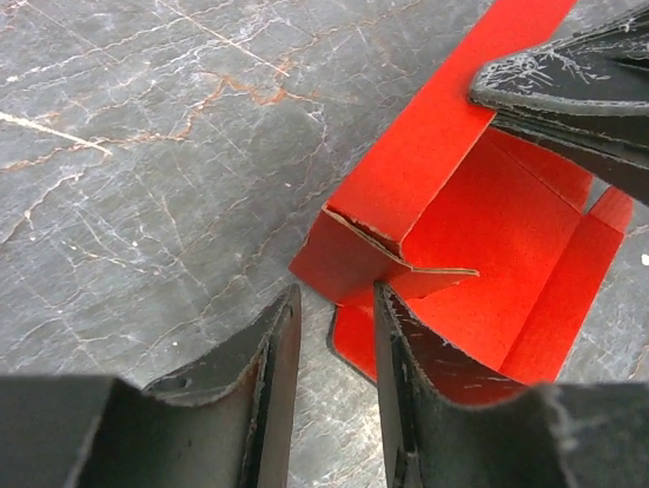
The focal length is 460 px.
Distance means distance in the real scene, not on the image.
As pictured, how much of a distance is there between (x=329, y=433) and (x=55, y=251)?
128 millimetres

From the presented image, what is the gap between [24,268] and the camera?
0.18m

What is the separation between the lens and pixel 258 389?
0.08 m

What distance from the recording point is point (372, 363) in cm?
19.3

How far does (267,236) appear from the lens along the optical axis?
0.20 meters

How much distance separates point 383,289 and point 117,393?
4.28 inches

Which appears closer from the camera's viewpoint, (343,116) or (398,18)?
(343,116)

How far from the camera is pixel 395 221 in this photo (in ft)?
0.39

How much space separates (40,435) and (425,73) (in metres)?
0.25

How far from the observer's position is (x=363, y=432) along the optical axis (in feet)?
0.62

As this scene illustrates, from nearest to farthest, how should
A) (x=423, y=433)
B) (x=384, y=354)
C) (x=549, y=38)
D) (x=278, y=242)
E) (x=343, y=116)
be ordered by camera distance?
(x=423, y=433) → (x=384, y=354) → (x=549, y=38) → (x=278, y=242) → (x=343, y=116)

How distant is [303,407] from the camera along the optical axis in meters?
0.19

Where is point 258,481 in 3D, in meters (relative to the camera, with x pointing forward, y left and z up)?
(0.074, 0.011, -0.038)

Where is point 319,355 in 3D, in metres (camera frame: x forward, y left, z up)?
(0.193, 0.002, -0.046)

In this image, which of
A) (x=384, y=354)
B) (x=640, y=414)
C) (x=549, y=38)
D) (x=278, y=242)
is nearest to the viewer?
(x=640, y=414)

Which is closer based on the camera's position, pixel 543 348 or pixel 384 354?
pixel 384 354

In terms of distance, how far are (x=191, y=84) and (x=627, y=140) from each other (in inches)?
6.91

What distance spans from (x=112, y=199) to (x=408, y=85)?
0.502 ft

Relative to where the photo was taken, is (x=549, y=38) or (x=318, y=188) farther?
(x=318, y=188)

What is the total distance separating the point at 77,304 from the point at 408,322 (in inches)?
5.22

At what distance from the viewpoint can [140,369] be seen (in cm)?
17.7

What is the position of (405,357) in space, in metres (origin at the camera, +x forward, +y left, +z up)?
(0.089, -0.016, -0.022)

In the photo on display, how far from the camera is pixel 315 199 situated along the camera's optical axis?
0.21m
